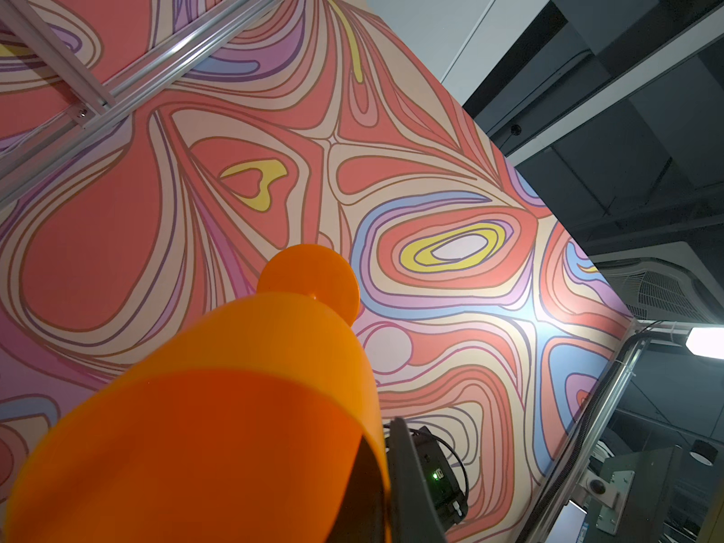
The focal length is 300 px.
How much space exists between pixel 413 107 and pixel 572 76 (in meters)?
2.04

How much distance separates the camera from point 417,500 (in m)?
0.06

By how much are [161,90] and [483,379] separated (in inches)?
29.87

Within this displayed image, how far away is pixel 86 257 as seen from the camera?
48.4 cm

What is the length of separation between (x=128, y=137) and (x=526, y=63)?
93.12 inches

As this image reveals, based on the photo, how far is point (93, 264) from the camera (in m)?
0.48

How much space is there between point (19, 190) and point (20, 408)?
0.955 ft

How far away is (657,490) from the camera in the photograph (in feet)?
1.55

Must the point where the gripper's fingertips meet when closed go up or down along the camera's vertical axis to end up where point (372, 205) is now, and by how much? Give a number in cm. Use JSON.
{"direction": "up", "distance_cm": 16.7}

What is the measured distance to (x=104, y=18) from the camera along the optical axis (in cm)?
42.5

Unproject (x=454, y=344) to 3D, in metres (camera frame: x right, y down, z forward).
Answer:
(0.183, 0.133, 0.584)

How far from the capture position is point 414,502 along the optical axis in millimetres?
62

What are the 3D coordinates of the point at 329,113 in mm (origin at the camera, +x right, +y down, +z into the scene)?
(-59, -279, 572)

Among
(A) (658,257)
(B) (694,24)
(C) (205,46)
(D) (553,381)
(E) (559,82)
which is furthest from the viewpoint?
(E) (559,82)

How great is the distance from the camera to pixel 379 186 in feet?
1.89

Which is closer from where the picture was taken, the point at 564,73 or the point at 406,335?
the point at 406,335

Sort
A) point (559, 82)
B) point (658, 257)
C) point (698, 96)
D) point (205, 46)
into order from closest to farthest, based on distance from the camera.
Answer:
point (205, 46)
point (698, 96)
point (658, 257)
point (559, 82)

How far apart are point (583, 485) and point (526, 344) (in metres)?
0.29

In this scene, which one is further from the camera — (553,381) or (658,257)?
(658,257)

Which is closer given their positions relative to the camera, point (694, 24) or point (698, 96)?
point (694, 24)

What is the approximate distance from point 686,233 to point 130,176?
107.59 inches

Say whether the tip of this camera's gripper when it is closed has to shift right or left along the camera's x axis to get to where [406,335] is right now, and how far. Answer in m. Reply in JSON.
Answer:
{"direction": "right", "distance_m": 0.080}

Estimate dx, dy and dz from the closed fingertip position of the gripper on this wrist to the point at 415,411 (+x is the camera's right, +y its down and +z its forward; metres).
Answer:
(0.096, 0.193, 0.467)

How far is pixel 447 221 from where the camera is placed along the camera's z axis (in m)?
0.60

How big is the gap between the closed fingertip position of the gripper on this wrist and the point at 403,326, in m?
0.48

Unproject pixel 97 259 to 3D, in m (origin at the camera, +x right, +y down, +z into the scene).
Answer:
(-0.402, -0.018, 0.486)

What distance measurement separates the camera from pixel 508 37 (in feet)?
5.11
